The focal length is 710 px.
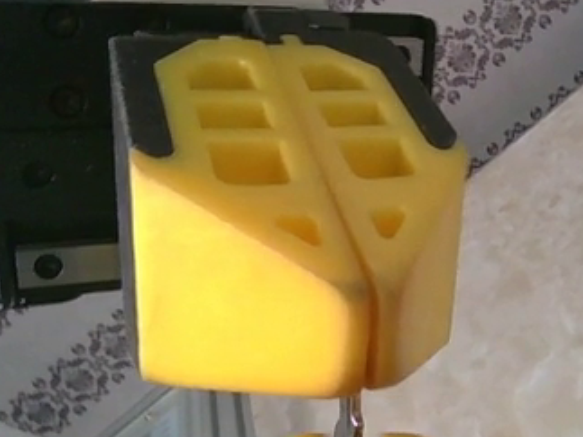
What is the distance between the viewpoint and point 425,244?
0.09 metres

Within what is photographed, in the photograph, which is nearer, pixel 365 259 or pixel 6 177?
pixel 365 259

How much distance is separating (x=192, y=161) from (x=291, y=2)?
0.07m

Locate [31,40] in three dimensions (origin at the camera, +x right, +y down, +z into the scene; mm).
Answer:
(-48, -33, 135)

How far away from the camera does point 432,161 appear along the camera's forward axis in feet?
0.34

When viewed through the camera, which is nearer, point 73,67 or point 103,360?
point 73,67

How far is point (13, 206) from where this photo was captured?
0.492 ft

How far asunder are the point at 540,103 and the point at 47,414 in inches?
25.08

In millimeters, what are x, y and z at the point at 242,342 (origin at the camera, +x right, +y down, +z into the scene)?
(-6, 16, 92)

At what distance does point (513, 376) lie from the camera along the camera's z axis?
0.48 metres

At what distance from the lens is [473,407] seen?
0.49 m

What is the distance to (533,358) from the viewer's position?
0.48m

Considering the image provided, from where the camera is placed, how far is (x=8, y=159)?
0.14 meters

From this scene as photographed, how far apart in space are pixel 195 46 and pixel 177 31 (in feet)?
0.07

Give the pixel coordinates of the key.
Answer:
(351, 419)

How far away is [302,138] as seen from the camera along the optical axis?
105 mm
